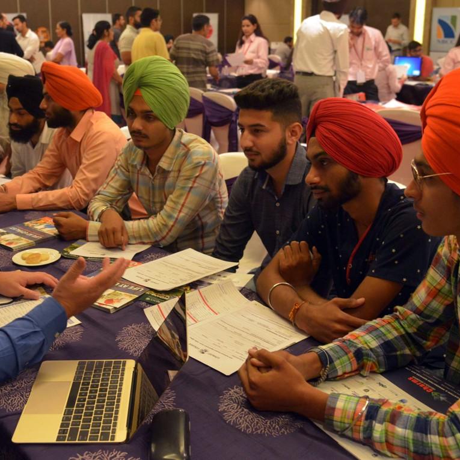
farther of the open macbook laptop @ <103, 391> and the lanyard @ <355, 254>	the lanyard
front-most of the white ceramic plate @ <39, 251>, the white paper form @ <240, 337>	the white paper form
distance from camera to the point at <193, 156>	2.60 m
